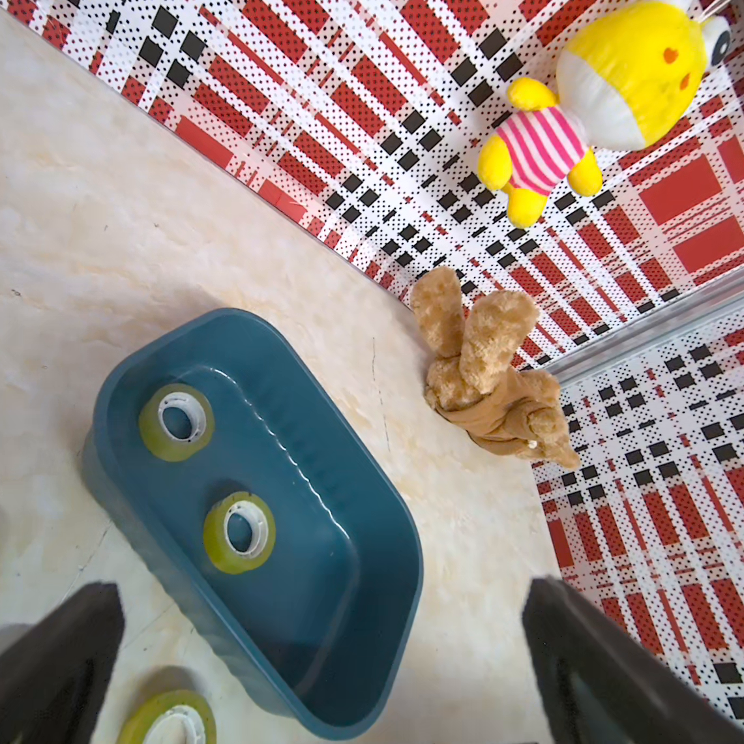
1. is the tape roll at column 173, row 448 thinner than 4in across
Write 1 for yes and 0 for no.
1
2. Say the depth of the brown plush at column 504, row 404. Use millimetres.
544mm.
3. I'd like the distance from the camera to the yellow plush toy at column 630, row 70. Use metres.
0.361m from the camera.
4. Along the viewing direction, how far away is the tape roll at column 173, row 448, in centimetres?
The camera is 29.9cm from the tape roll at column 173, row 448.
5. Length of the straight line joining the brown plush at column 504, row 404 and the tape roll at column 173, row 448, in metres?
roughly 0.409m
